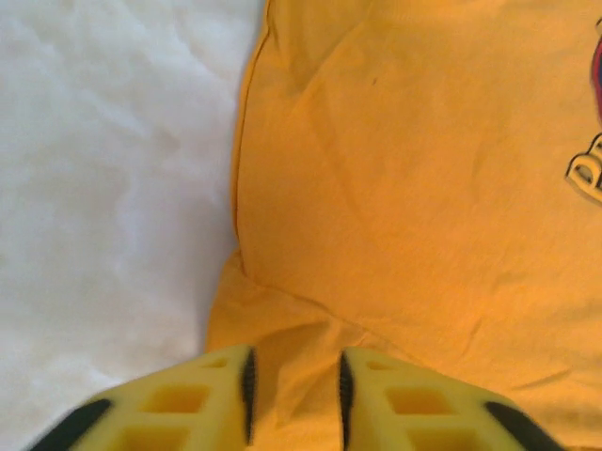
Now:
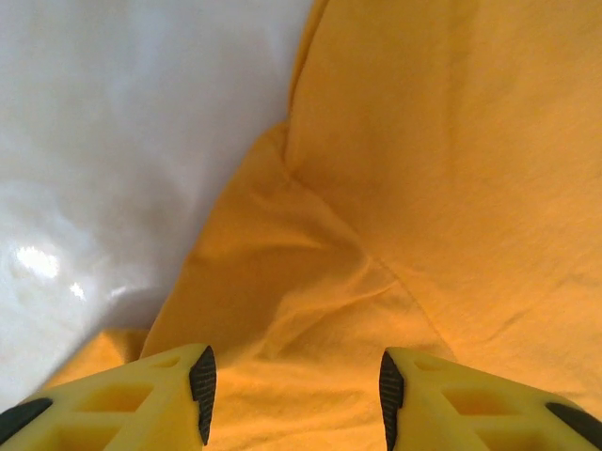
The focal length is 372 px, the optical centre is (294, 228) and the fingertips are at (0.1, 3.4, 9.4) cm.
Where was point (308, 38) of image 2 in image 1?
[233, 186]
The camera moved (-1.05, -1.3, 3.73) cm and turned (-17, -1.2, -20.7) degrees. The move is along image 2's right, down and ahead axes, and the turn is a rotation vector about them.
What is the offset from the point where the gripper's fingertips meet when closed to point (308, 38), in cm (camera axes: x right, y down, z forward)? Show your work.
Match in image 1: (233, 186)
Lens distortion: small
With the camera's turn undone = (233, 186) rotated by (17, 1.2, 20.7) degrees = (277, 50)
Parallax in x = 277 - 308 = -31 px
Pixels from centre = 277 - 294 = -17 px
Depth = (focal length * move right - pixels from centre * move ahead) / parallax = (372 * (-1.05) - (-17) * 3.73) / (-31) = (-390.6 - (-63.41)) / (-31) = -327.19 / (-31) = 10.6 cm
Right of the camera = (x - centre x) * depth / focal length = (308 - 294) * 10.6 / 372 = 0.4 cm
Down from the camera = (y - centre y) * depth / focal length = (38 - 228) * 10.6 / 372 = -5.4 cm
Offset = (right, down, depth) - fingertips = (0.4, -5.4, 10.6) - (0.1, 3.4, 9.4) = (0.3, -8.8, 1.2) cm
Between the fingers? no
